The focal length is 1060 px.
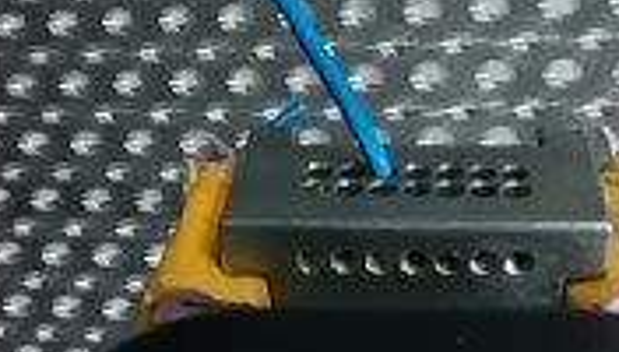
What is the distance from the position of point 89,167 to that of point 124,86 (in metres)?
0.04

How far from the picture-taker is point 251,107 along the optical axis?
35.2 cm

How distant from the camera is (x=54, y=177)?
15.12 inches

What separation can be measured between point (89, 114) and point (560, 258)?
0.896ft

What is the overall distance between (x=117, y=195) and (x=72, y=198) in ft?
0.06

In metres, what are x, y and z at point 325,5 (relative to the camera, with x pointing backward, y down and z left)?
(-0.330, -0.053, -0.005)

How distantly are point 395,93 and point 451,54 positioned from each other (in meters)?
0.02

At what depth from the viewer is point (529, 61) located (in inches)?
12.68

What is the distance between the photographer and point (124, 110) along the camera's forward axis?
364 mm

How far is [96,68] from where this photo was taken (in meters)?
0.36

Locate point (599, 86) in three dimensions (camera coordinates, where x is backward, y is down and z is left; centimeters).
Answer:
(-31.7, -2.7, -8.9)

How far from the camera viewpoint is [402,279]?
119mm

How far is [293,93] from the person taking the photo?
1.138 feet

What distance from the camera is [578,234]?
0.376 ft

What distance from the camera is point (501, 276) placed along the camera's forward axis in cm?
11.8

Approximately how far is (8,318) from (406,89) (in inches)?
7.35

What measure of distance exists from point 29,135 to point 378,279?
28.1 cm

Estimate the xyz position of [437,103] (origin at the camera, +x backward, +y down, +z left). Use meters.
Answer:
(-0.335, -0.023, -0.041)
